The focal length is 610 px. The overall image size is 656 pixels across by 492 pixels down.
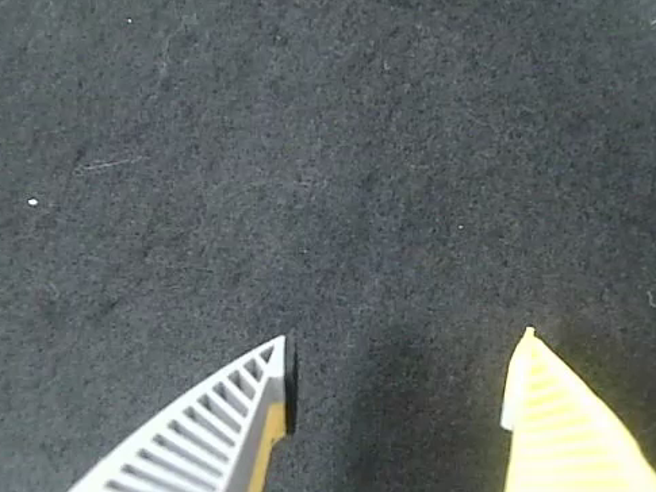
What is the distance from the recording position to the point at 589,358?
0.470 ft

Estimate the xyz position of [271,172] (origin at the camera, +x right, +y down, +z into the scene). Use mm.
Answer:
(-15, -20, 164)

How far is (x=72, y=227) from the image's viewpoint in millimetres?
167

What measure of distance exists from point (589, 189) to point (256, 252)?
0.277 feet

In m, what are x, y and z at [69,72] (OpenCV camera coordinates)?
(-0.075, -0.050, 0.179)

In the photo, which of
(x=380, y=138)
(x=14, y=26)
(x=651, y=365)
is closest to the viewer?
(x=651, y=365)

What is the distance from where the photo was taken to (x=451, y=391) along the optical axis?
0.475 ft

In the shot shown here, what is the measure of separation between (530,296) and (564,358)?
0.016 meters

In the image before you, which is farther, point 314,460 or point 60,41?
point 60,41

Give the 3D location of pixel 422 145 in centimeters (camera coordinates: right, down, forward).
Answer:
(2.5, -2.6, 16.1)

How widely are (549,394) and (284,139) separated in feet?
0.309

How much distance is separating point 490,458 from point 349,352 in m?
0.040

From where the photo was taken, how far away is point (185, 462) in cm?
8.9

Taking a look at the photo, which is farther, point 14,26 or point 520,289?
point 14,26

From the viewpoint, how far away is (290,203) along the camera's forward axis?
161 mm

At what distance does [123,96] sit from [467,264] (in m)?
0.106

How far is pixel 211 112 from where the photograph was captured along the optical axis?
171 mm

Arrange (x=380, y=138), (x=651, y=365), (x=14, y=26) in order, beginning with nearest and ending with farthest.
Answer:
1. (x=651, y=365)
2. (x=380, y=138)
3. (x=14, y=26)

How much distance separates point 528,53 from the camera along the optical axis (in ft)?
0.539

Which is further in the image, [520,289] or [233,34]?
[233,34]

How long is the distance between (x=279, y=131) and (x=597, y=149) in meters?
0.081

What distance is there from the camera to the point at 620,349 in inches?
5.63

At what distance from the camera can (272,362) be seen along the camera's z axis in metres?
0.111
